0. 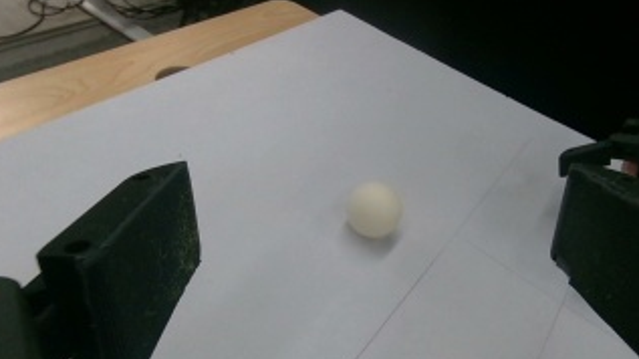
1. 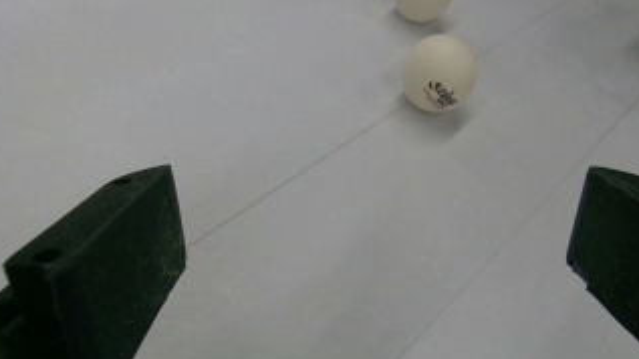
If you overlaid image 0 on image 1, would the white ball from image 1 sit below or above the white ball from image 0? above
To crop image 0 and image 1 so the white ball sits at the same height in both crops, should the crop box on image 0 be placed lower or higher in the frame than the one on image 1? lower
